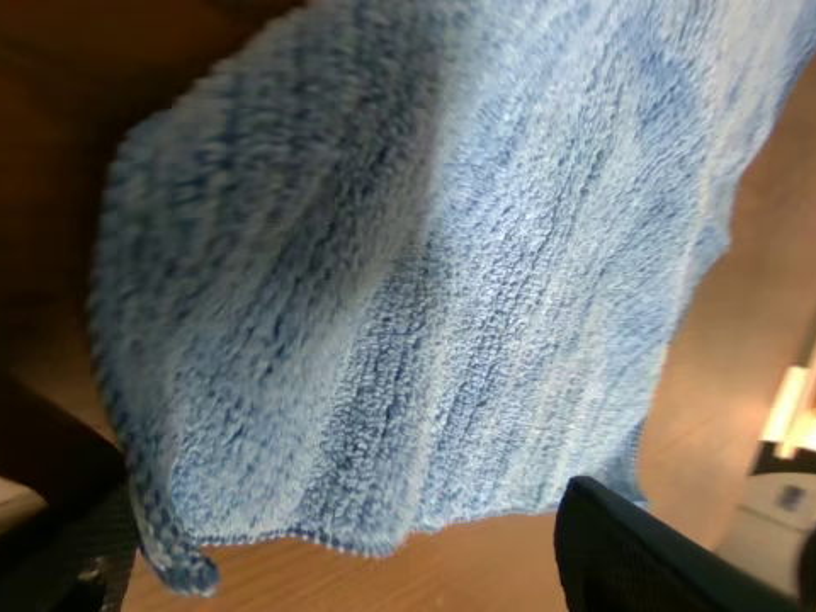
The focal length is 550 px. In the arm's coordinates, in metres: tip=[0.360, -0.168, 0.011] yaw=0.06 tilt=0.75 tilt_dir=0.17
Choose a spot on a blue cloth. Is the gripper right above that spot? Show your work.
Blue cloth: at (412, 240)
Spot straight below the gripper: (254, 440)
Gap right in the picture ≈ 0.042 m
Gap up in the picture ≈ 0.035 m
Picture right, in the arm's axes = (cos(yaw), sin(yaw)) = (cos(0.06), sin(0.06)) = (0.998, 0.060)
Picture up, in the arm's axes = (-sin(yaw), cos(yaw)) = (-0.060, 0.998)
Move = gap right * picture right + gap up * picture up = 0.042 * (0.998, 0.060) + 0.035 * (-0.060, 0.998) = (0.040, 0.037) m
Target = tip + move = (0.360, -0.168) + (0.040, 0.037) = (0.400, -0.131) m
Length of the move = sqrt(0.040^2 + 0.037^2) = 0.054 m
Lined up (within 0.02 m)? 0.054 >= 0.02, so no
